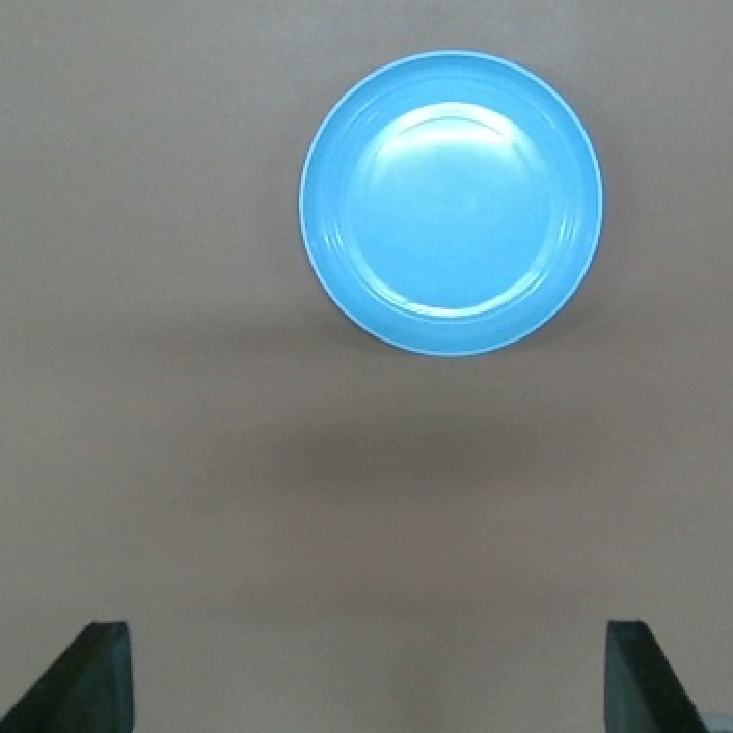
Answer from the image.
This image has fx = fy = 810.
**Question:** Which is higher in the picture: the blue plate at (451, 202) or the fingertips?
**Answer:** The blue plate at (451, 202) is higher in the picture.

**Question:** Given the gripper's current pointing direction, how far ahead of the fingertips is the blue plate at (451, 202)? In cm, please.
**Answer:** 39 centimeters more.

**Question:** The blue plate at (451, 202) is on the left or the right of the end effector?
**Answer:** Right!

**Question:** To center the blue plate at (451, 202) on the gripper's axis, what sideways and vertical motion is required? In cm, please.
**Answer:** The gripper should go 3 centimeters right and 12 centimeters up.

